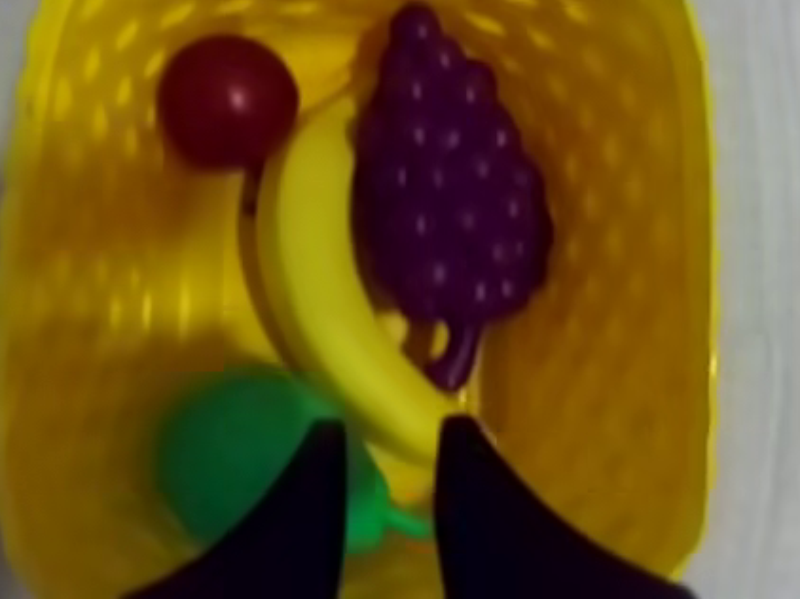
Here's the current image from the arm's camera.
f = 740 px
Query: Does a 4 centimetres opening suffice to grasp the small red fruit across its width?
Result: No
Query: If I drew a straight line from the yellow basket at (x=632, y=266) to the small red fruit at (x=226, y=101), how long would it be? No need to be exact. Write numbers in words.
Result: Fifteen centimetres
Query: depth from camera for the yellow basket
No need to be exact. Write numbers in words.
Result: Twenty-three centimetres
